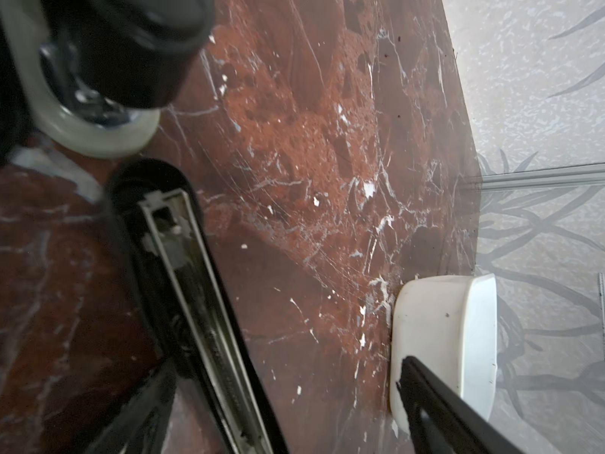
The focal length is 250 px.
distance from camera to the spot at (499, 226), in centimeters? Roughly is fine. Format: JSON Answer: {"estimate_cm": 73}
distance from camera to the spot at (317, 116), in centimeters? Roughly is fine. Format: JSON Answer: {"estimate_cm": 18}
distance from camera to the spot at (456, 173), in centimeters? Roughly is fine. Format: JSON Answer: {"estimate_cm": 49}
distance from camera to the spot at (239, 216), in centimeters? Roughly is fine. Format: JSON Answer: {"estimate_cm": 13}
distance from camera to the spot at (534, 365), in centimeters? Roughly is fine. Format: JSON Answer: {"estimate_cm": 59}
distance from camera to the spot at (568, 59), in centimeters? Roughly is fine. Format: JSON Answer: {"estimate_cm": 48}
